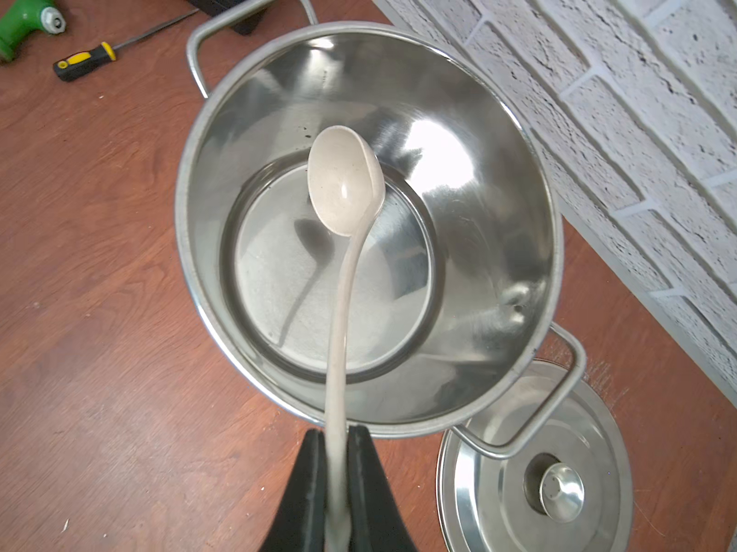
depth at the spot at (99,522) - 260 millimetres.
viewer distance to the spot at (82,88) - 307 millimetres.
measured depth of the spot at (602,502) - 403 millimetres.
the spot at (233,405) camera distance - 307 millimetres.
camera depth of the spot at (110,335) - 283 millimetres.
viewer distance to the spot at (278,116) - 274 millimetres.
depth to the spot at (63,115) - 298 millimetres.
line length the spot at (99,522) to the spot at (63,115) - 380 millimetres.
